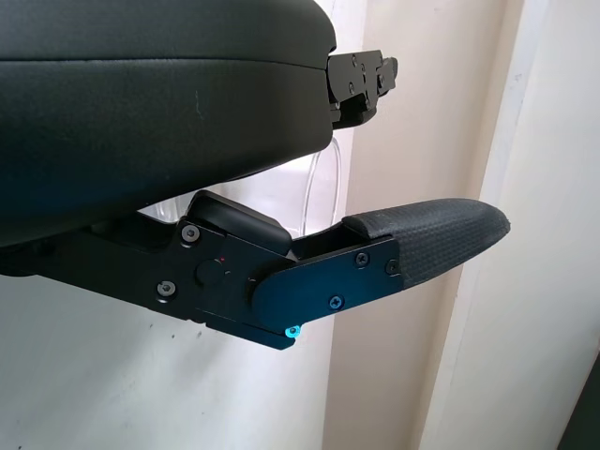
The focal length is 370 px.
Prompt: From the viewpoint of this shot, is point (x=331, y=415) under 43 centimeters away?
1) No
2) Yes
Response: 1)

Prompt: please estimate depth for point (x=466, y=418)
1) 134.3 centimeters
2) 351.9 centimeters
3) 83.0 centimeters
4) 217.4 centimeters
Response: 3)

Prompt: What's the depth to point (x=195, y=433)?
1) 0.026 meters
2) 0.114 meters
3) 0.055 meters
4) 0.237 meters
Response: 4)

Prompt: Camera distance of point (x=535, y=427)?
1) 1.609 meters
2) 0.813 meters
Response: 2)

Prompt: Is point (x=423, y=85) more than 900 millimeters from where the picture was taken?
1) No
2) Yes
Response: 1)

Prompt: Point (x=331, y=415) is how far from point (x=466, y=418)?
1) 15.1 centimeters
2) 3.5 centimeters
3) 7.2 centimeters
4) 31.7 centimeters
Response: 4)

